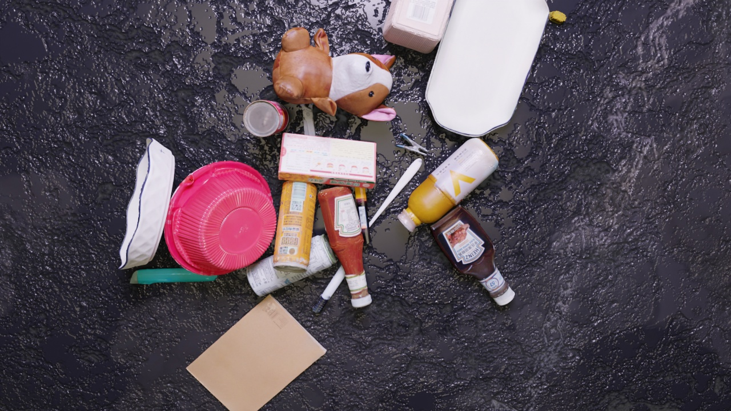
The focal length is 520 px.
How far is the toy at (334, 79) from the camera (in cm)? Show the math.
Edges: (272, 74), (395, 112)
Actual size ≈ 20.0 cm
Size in the image = √((395 - 272)² + (112 - 74)²) = 129 px
Depth = focal length · actual size / size in the image = 520 · 20.0 / 129 = 80.6 cm
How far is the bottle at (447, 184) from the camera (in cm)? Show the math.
Edges: (403, 225), (490, 147)
Actual size ≈ 19.5 cm
Size in the image = √((490 - 403)² + (225 - 147)²) = 117 px
Depth = focal length · actual size / size in the image = 520 · 19.5 / 117 = 86.7 cm
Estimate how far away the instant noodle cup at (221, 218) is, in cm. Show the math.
Edges: (222, 160), (221, 274)
Actual size ≈ 18.0 cm
Size in the image = √((222 - 221)² + (274 - 160)²) = 114 px
Depth = focal length · actual size / size in the image = 520 · 18.0 / 114 = 82.1 cm
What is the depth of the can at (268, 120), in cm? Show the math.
Edges: (242, 117), (288, 117)
Actual size ≈ 7.2 cm
Size in the image = 288 - 242 = 46 px
Depth = focal length · actual size / size in the image = 520 · 7.2 / 46 = 81.4 cm
